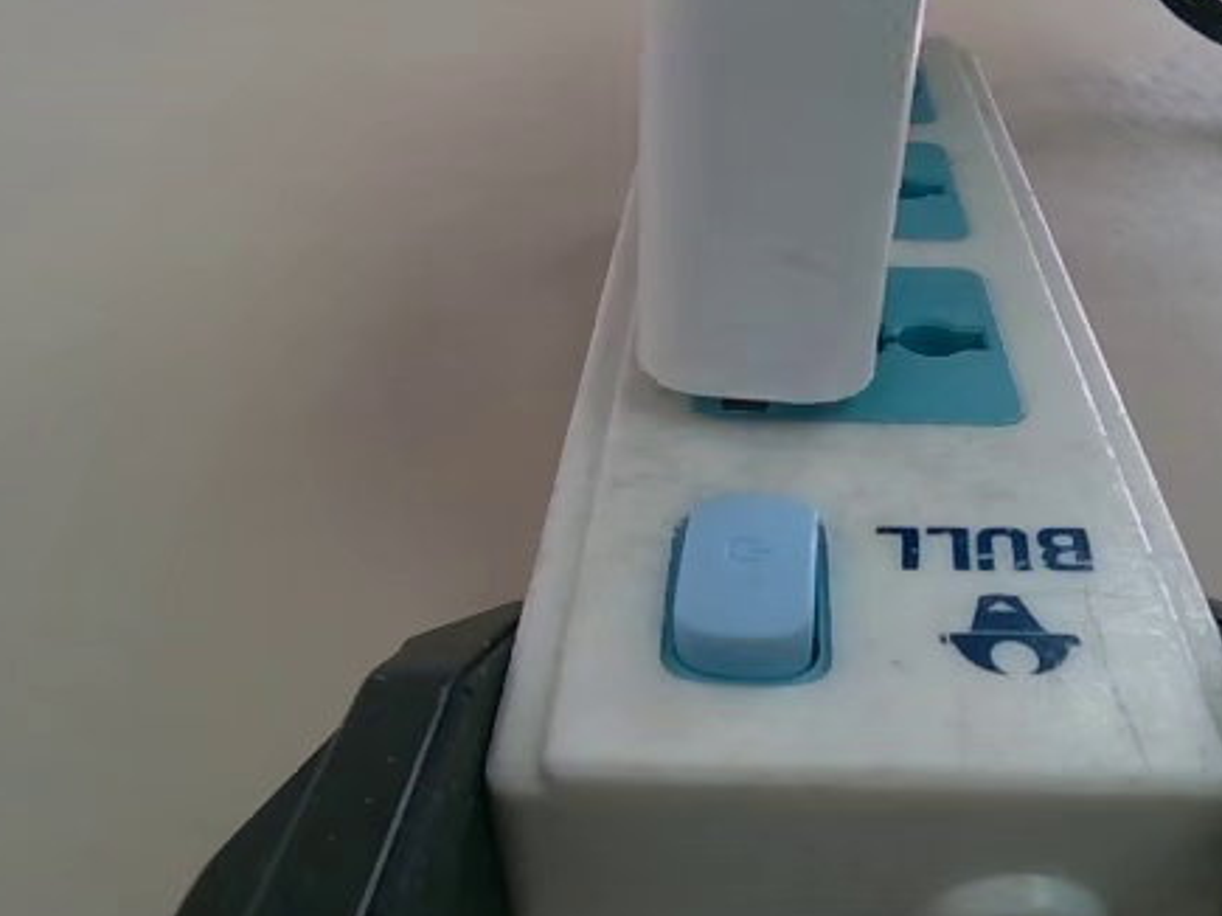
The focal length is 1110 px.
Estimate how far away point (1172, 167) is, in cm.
24.9
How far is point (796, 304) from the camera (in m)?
0.10
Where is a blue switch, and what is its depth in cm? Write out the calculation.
Location: (743, 591)
Endpoints: (669, 590), (824, 590)
Apparent size = 824 - 669 = 155 px
Physical size ≈ 1.2 cm
Depth = focal length * physical size / apparent size = 1110 * 1.2 / 155 = 8.6 cm
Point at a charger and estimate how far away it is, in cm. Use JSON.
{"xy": [782, 141], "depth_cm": 8.9}
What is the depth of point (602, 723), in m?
0.08
